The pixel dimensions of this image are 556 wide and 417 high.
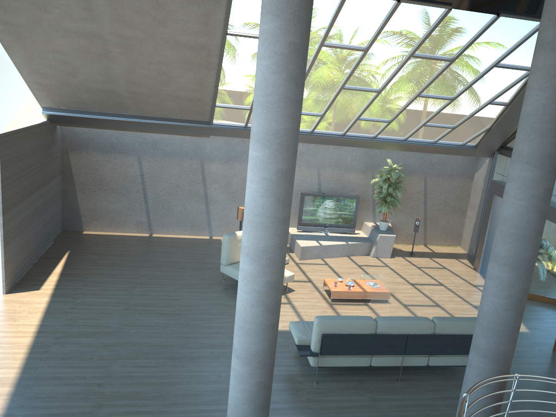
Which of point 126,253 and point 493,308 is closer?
point 493,308

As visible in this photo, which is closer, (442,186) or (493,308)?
(493,308)

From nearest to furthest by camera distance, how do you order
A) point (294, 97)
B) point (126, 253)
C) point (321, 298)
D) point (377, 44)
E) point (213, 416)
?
1. point (294, 97)
2. point (213, 416)
3. point (377, 44)
4. point (321, 298)
5. point (126, 253)

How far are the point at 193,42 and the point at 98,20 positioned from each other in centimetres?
144

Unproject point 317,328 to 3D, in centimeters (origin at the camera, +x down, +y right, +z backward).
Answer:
(163, 53, -654)

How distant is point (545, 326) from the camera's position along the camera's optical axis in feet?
30.3

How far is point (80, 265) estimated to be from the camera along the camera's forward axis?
32.3 ft

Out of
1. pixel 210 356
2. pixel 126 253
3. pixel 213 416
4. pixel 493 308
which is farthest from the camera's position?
pixel 126 253

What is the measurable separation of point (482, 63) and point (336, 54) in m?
2.53

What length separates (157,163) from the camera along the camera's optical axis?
11859mm

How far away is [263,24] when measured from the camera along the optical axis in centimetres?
349

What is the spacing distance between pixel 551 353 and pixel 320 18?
22.0 ft

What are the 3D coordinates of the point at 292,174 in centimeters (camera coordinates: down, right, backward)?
(-27, 11, -376)

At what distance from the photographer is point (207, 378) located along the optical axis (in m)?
6.52

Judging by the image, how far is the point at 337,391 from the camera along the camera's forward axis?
653 cm

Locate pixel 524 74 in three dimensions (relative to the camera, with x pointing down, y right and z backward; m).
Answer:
(-2.38, 4.35, -8.51)

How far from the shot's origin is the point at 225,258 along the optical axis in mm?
9526

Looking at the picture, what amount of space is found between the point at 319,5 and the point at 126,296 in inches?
231

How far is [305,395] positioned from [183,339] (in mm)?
2171

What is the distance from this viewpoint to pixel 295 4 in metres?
3.39

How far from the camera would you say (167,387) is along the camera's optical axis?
625 centimetres

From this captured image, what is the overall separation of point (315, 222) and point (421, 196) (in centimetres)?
313

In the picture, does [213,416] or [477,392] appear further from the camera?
[213,416]
